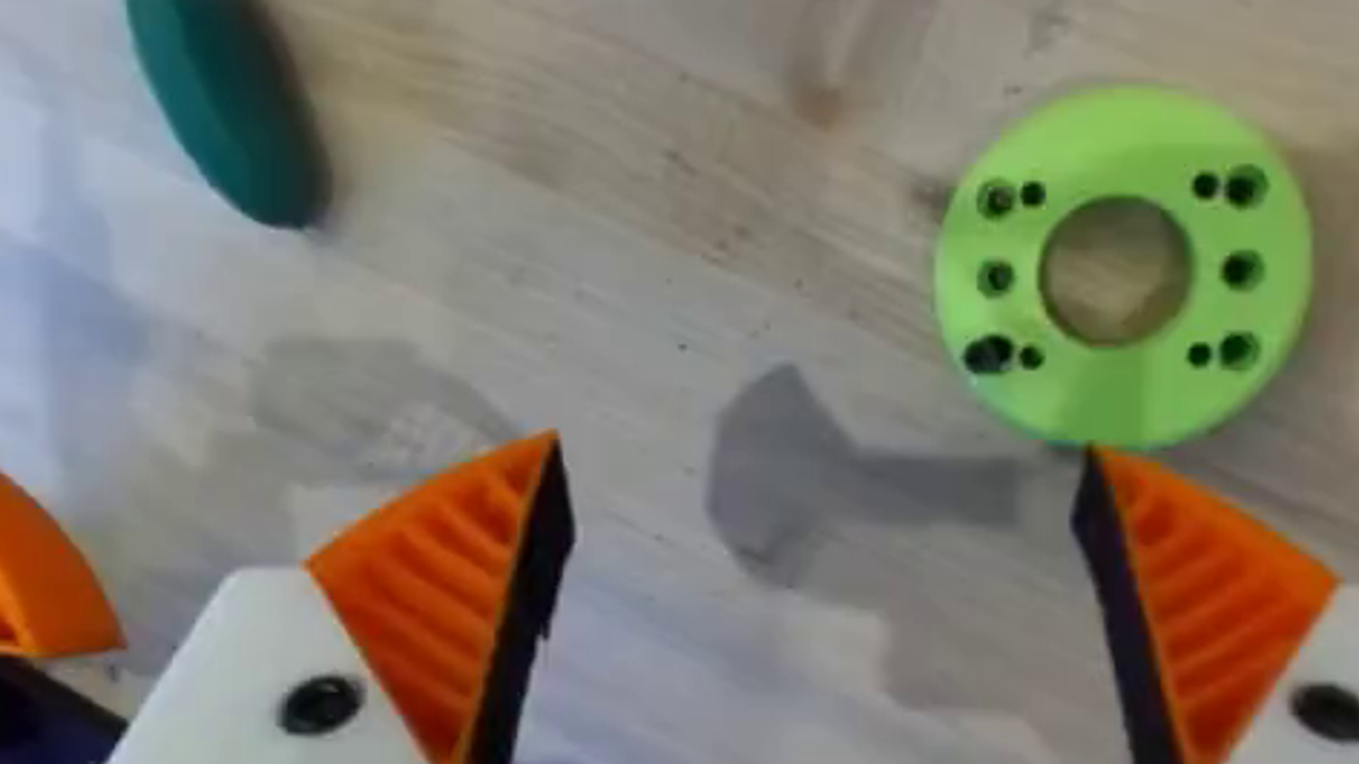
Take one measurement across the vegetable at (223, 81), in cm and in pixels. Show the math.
Real size ≈ 4.2 cm
Endpoints: (161, 109), (287, 53)
Apparent size = sqrt((287 - 161)^2 + (109 - 53)^2) = 138 px
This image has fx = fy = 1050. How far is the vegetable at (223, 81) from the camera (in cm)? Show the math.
Depth = focal length * real size / apparent size = 1050 * 4.2 / 138 = 32.0 cm
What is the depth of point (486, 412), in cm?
32.6
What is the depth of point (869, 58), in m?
0.288
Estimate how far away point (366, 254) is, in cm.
32.9
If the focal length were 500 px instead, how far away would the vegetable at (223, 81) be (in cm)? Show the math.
Depth = focal length * real size / apparent size = 500 * 4.2 / 138 = 15.2 cm
